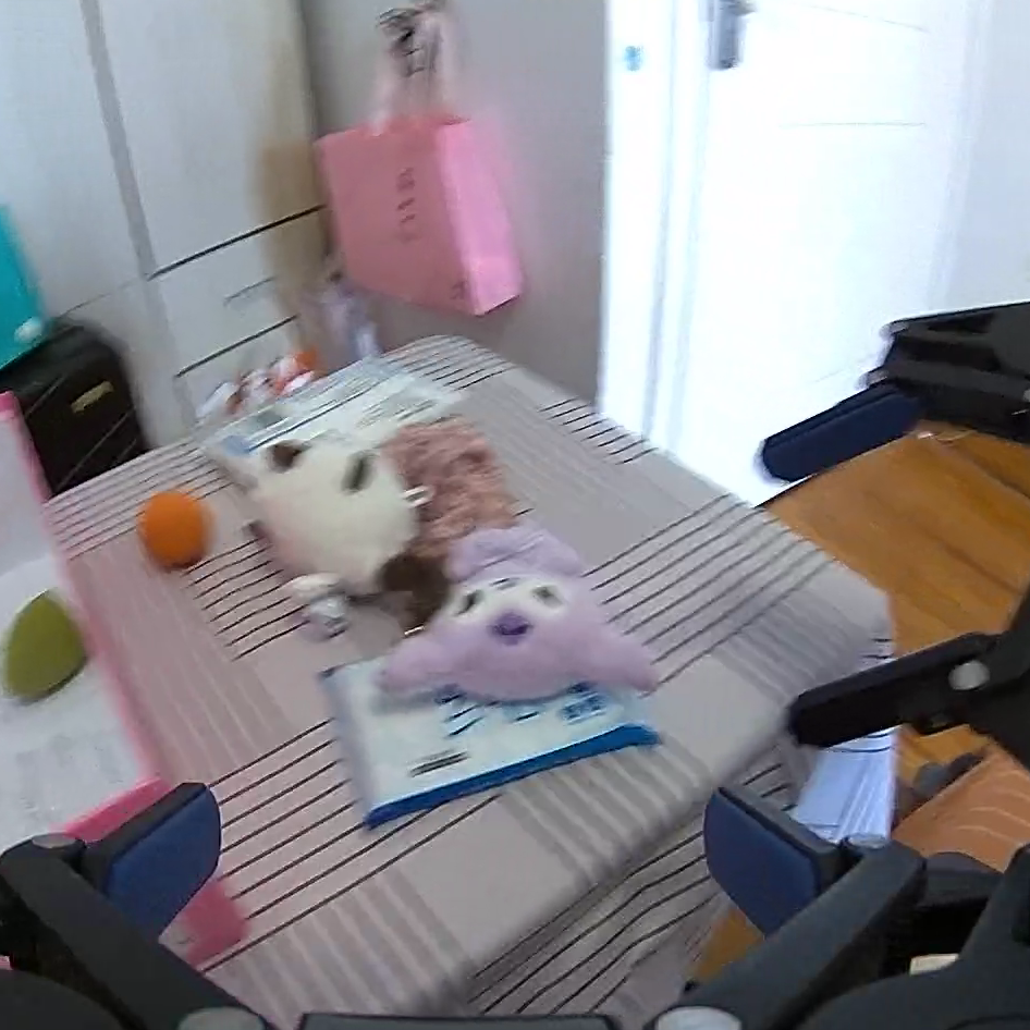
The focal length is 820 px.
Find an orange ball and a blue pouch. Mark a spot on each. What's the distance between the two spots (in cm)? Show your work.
Orange ball: at (175, 528), depth ≈ 41.8 cm
Blue pouch: at (483, 740), depth ≈ 32.8 cm
Gap in the image plane ≈ 18.8 cm
Depth gap = 41.8 - 32.8 = 9.0 cm
Total distance = √(gap in the image plane² + depth gap²) = √(18.8² + 9.0²) = 20.8 cm
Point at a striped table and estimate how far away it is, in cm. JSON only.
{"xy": [451, 871], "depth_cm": 30.0}
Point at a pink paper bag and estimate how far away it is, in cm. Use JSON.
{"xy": [424, 212], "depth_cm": 100.1}
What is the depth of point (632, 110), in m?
0.779
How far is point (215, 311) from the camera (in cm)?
128.1
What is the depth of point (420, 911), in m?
0.288
